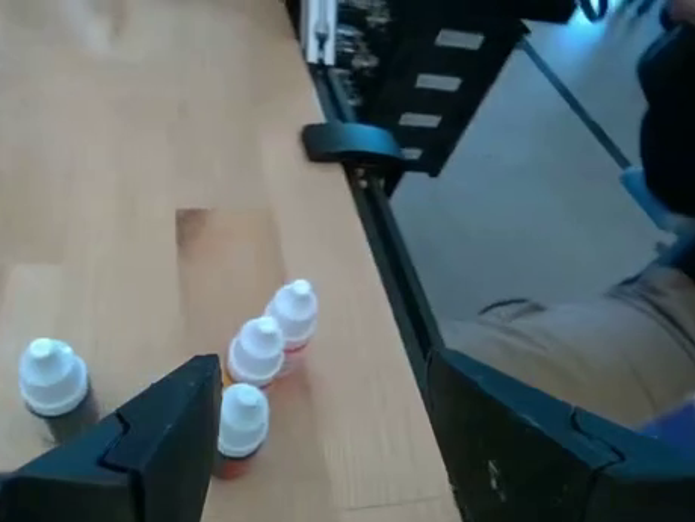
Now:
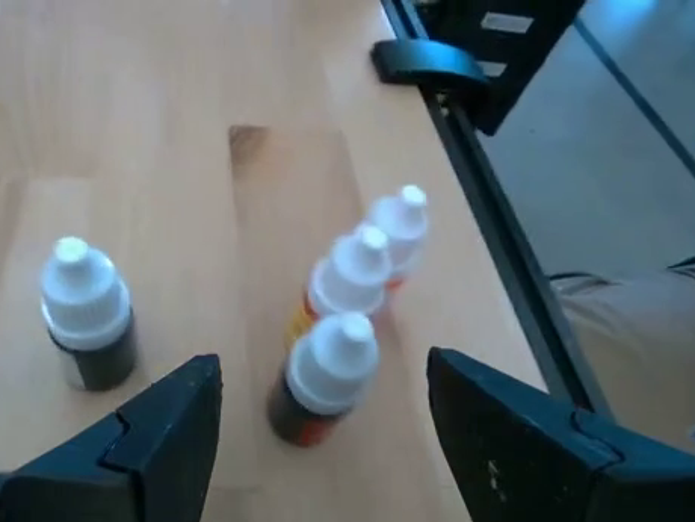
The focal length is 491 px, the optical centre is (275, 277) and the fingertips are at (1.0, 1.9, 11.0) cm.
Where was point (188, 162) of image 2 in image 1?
[140, 244]
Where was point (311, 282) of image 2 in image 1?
[229, 354]
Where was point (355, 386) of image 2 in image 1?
[257, 435]
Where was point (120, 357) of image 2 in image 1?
[81, 418]
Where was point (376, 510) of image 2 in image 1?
out of view
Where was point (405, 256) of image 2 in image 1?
[303, 329]
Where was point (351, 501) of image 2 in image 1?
out of view
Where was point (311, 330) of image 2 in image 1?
[222, 395]
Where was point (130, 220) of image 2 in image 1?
[92, 298]
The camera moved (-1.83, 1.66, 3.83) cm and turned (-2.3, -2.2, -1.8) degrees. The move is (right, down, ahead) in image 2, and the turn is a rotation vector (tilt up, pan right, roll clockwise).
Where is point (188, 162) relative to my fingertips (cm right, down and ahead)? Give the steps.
Same point in image 1: (140, 244)
Lens distortion: small
With the camera's turn undone = (140, 244) rotated by (2.3, 2.2, 1.8) degrees = (161, 221)
Parallax in y = 221 - 162 = 59 px
Pixels from centre = 221 - 277 = -56 px
Depth = (focal length * move down - pixels from centre * move ahead) / parallax = (491 * 1.66 - (-56) * 3.83) / 59 = (815.06 - (-214.48)) / 59 = 1029.54 / 59 = 17.4 cm
Right of the camera = (x - centre x) * depth / focal length = (188 - 275) * 17.4 / 491 = -3.1 cm
Down from the camera = (y - centre y) * depth / focal length = (162 - 277) * 17.4 / 491 = -4.1 cm
Offset = (right, down, depth) - fingertips = (-3.1, -4.1, 17.4) - (1.0, 1.9, 11.0) = (-4.1, -6.0, 6.4) cm
Between the fingers? no
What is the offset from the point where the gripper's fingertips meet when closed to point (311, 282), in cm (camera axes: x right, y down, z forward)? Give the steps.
Same point in image 1: (229, 354)
Lens distortion: small
With the camera's turn undone = (229, 354) rotated by (2.3, 2.2, 1.8) degrees = (246, 333)
Parallax in x = 246 - 311 = -65 px
Pixels from centre = 246 - 275 = -29 px
Depth = (focal length * move right - pixels from centre * move ahead) / parallax = (491 * (-1.83) - (-29) * 3.83) / (-65) = (-898.53 - (-111.07)) / (-65) = -787.46 / (-65) = 12.1 cm
Right of the camera = (x - centre x) * depth / focal length = (311 - 275) * 12.1 / 491 = 0.9 cm
Down from the camera = (y - centre y) * depth / focal length = (282 - 277) * 12.1 / 491 = 0.1 cm
Offset = (right, down, depth) - fingertips = (0.9, 0.1, 12.1) - (1.0, 1.9, 11.0) = (-0.1, -1.8, 1.1) cm
Between the fingers? no
